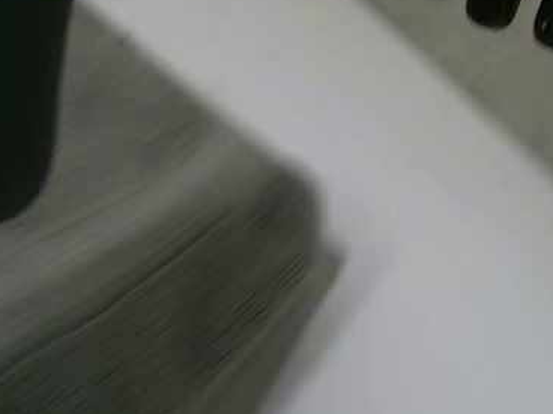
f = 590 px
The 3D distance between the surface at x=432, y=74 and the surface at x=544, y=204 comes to 7.3 inches.
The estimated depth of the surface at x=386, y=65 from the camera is 23.0 inches.
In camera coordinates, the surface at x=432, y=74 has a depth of 25.3 inches.
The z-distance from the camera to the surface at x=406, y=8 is 25.3 inches.
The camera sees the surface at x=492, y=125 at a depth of 25.4 inches.
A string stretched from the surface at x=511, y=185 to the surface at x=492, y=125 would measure 4.0 inches.
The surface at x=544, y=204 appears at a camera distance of 23.1 inches.
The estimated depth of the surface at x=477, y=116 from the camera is 25.4 inches.
